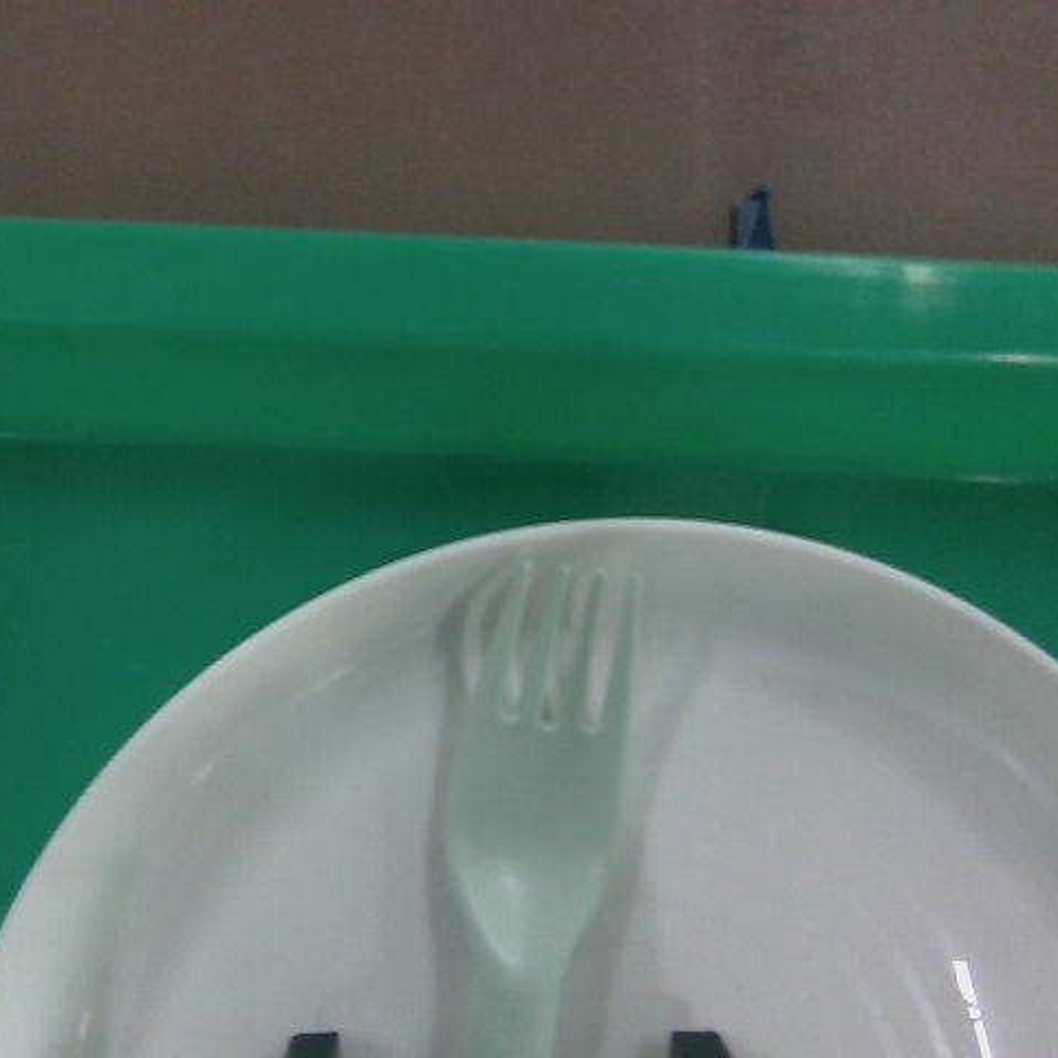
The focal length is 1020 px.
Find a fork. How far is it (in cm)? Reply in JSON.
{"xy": [536, 754], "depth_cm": 14.8}
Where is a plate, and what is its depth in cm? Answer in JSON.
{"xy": [880, 858], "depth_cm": 15.0}
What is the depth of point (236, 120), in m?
0.17
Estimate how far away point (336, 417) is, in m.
0.15
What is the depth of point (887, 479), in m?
0.16
